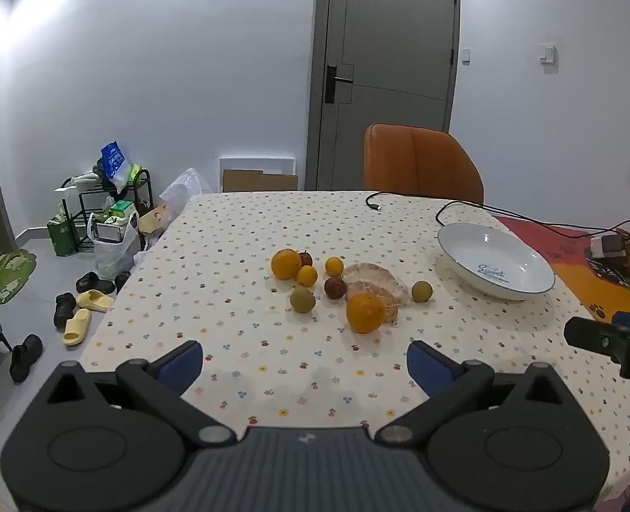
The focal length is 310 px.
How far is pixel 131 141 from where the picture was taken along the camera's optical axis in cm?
162.3

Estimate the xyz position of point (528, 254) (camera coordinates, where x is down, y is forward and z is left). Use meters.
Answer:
(-0.007, 0.448, -0.370)

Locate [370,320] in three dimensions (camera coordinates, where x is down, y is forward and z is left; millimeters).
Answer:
(66, 309, -57)

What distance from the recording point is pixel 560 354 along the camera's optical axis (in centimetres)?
28.7

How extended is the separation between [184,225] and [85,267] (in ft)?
5.466

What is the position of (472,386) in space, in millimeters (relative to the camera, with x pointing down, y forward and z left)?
(37, 76, -46)

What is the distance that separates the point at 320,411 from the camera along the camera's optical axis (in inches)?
9.14

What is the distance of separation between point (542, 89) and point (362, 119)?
1.063 m

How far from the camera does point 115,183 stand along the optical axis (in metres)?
1.535

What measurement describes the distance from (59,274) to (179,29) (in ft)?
5.573

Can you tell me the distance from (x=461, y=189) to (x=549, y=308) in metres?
0.620

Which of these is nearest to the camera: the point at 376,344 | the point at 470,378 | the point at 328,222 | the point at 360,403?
the point at 470,378

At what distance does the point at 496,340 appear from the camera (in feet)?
1.023

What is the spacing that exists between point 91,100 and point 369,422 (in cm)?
223.3

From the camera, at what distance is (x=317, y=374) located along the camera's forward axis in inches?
10.53

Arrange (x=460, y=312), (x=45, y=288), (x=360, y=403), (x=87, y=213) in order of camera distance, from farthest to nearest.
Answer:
(x=87, y=213)
(x=45, y=288)
(x=460, y=312)
(x=360, y=403)

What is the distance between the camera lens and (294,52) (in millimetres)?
1492

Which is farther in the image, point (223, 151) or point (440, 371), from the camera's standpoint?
point (223, 151)

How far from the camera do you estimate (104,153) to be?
4.671 feet

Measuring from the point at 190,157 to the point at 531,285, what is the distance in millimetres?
1844

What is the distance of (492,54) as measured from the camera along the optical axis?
117.8cm

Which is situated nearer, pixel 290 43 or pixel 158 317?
pixel 158 317

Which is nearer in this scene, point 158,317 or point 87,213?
point 158,317
